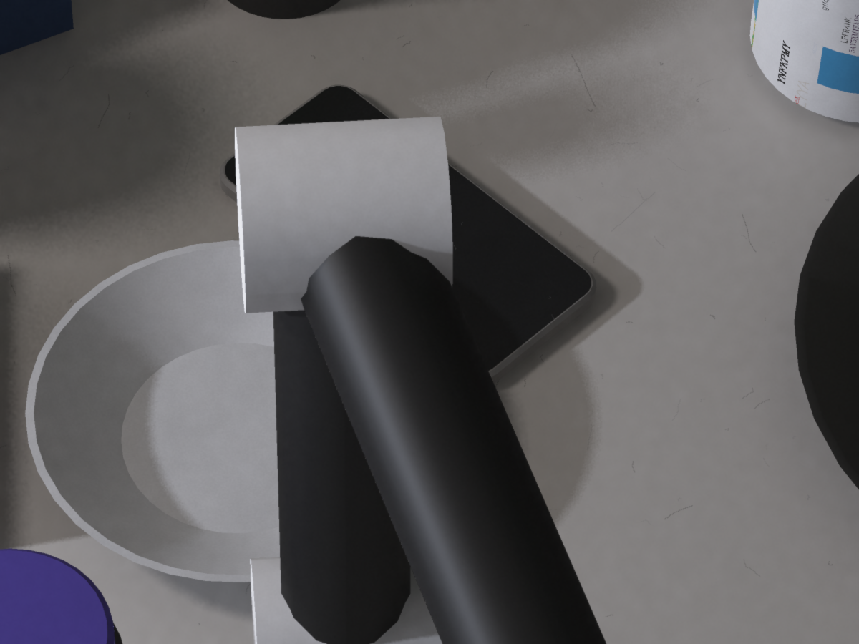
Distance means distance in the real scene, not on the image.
How distant is point (x=843, y=69) from point (x=554, y=293)?
about 14cm

Is it point (x=444, y=119) or point (x=100, y=599) that's closer to the camera?
point (x=100, y=599)

whats closer to the camera point (x=58, y=621) or point (x=554, y=293)
point (x=58, y=621)

Say the depth of point (x=843, y=69).
about 141cm

Between point (x=100, y=599) and point (x=444, y=119), how far is it?
about 36cm

Taking 170cm as the threshold, is point (x=794, y=562) beyond it from the camera? Answer yes or no.
no

